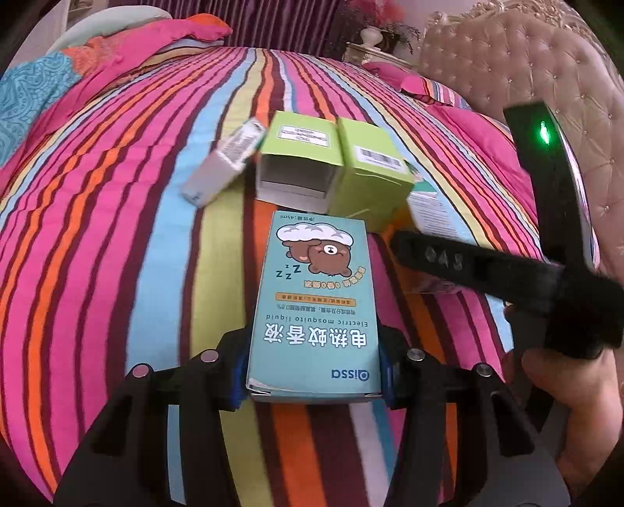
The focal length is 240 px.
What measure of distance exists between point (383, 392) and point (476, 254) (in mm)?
64

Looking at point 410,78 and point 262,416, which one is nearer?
point 262,416

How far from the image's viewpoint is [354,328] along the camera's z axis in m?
0.09

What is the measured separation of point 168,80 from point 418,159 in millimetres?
513

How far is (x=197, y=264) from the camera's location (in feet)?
0.44

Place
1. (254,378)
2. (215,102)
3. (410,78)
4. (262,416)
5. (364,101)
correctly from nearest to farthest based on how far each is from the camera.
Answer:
(254,378) → (262,416) → (215,102) → (364,101) → (410,78)

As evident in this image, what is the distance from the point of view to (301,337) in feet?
0.28

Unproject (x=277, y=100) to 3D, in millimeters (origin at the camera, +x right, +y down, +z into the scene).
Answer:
(-53, -240, 318)

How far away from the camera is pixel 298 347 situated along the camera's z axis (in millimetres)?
82

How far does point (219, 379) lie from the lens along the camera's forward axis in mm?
67

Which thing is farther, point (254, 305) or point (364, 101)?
point (364, 101)

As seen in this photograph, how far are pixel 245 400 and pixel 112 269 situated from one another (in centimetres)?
11.5

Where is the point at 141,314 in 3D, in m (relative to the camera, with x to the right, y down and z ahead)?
(-0.095, 0.034, 0.107)

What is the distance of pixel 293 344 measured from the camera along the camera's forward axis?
82 mm

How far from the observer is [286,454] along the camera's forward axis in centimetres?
8.5

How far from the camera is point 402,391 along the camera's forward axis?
6.3 cm

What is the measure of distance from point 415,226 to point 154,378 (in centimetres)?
16.7

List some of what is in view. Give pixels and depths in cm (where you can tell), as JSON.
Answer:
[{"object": "blue quilt", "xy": [31, 90]}, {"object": "light blue mosquito-liquid box", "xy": [316, 304], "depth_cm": 9.2}, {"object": "small grey box", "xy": [222, 164], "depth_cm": 13.3}, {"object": "tufted headboard", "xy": [527, 70]}, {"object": "open green box", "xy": [296, 156], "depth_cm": 14.4}, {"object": "striped bedspread", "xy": [117, 234], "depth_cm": 12.9}]
